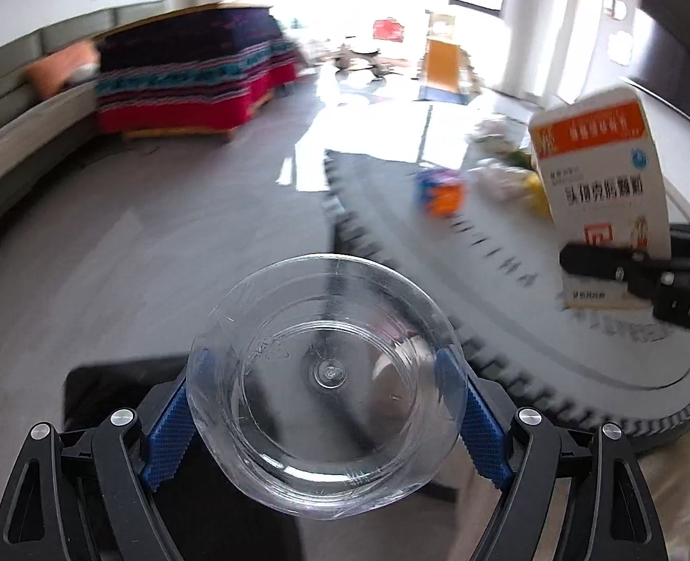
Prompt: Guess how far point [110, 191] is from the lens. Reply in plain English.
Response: It's roughly 1.046 meters from the lens.

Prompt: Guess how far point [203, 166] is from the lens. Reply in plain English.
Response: It's roughly 1.184 meters from the lens.

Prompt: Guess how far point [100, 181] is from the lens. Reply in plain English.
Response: It's roughly 1.093 meters from the lens.

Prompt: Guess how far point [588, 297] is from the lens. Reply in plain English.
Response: It's roughly 0.145 meters from the lens.

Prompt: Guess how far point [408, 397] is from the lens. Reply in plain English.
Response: It's roughly 0.092 meters from the lens.

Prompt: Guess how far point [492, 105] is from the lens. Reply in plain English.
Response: It's roughly 2.485 meters from the lens.

